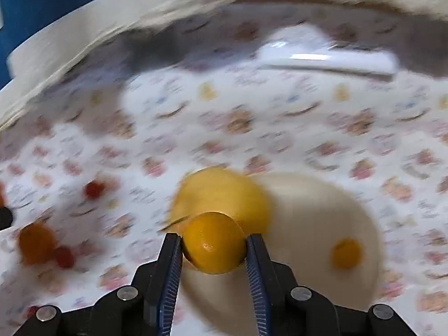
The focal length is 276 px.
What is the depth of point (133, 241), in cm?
28.5
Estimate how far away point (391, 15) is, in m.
0.281
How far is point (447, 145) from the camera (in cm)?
24.1
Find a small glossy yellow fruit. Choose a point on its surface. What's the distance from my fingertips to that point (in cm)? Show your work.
Where the fingertips would meet: at (216, 245), depth ≈ 12.9 cm
Small glossy yellow fruit: at (212, 242), depth ≈ 11.3 cm
Ahead = object depth - fingertip depth = 11.3 - 12.9 = -1.6 cm
Right of the fingertips ≈ -0.2 cm
Down from the fingertips ≈ -0.6 cm
Total distance = sqrt(ahead^2 + right^2 + down^2) = sqrt((-1.6)^2 + (-0.2)^2 + (-0.6)^2) = 1.7 cm
